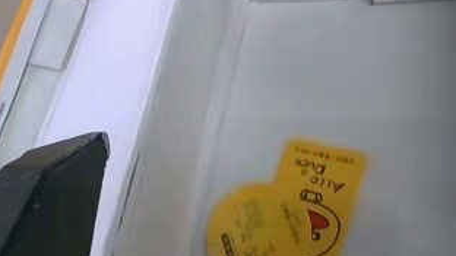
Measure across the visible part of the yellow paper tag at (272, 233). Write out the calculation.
True size ~ 4.3 cm
Edges: (206, 242), (308, 229)
Size in the image = sqrt((308 - 206)**2 + (242 - 229)**2) = 103 px
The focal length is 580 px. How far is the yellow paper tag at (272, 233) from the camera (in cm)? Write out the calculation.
Depth = focal length * true size / size in the image = 580 * 4.3 / 103 = 24.2 cm
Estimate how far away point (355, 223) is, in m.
0.23
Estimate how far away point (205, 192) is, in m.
0.26
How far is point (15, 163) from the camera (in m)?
0.08
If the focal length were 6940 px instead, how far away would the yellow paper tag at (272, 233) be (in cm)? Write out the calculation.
Depth = focal length * true size / size in the image = 6940 * 4.3 / 103 = 289.7 cm
